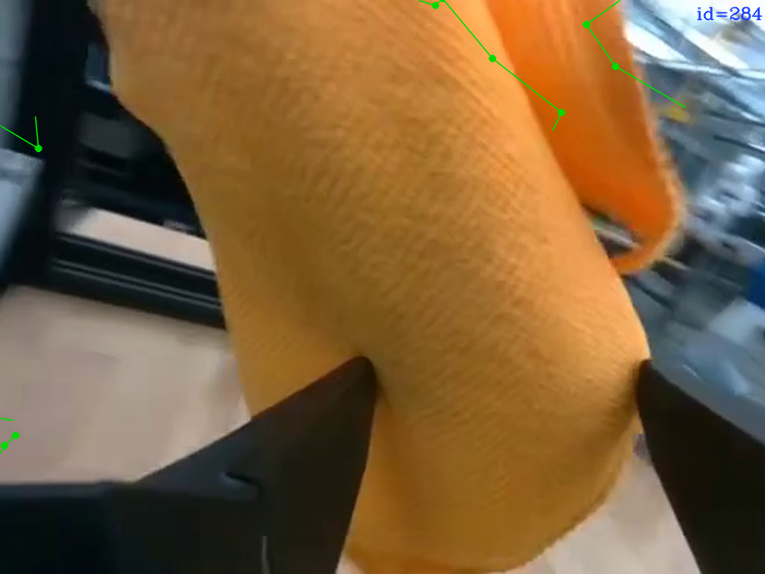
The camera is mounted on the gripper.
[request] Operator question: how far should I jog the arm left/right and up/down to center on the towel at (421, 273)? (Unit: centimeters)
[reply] 1.7 left, 2.6 up
